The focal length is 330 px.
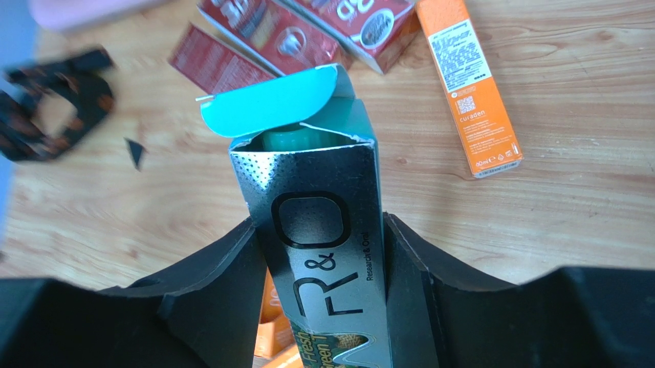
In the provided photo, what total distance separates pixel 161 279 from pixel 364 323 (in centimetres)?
9.1

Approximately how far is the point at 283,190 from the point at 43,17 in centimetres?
70.5

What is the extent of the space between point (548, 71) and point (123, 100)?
531 mm

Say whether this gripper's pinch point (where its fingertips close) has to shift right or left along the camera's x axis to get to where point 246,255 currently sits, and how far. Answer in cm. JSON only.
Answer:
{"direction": "left", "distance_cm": 2.5}

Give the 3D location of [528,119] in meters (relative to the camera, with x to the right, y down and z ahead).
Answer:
(0.170, -0.052, 0.271)

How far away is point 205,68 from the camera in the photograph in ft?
1.223

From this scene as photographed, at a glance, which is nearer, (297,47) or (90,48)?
(297,47)

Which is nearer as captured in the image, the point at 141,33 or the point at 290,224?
the point at 290,224

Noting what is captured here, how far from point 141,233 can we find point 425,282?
1.498 ft

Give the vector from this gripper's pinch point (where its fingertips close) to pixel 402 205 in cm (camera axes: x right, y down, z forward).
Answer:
(7.4, 0.4, 15.6)

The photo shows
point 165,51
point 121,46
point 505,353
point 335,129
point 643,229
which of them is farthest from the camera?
point 121,46

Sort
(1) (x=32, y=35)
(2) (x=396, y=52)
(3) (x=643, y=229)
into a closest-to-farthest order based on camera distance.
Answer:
1. (3) (x=643, y=229)
2. (2) (x=396, y=52)
3. (1) (x=32, y=35)

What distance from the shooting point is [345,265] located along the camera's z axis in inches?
4.87

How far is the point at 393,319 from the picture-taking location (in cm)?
11.3

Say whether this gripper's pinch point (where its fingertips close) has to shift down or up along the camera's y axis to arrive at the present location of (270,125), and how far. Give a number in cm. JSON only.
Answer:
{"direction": "up", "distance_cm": 3.5}

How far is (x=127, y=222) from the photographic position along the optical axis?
0.454m

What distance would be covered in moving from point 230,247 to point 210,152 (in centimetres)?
33.0

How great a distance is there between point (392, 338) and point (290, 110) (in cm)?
8.4

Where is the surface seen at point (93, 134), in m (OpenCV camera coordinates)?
(-0.356, -0.076, 0.508)

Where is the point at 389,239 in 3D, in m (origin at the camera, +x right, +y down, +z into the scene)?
(0.023, 0.020, 0.116)

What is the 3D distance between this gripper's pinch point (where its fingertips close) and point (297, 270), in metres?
0.029

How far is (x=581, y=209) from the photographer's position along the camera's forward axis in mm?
250

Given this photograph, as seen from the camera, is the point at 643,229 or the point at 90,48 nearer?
the point at 643,229

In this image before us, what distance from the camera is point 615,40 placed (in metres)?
0.253

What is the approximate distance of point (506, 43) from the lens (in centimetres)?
28.4

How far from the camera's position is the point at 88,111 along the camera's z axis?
0.466 metres

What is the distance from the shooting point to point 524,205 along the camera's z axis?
0.266 meters
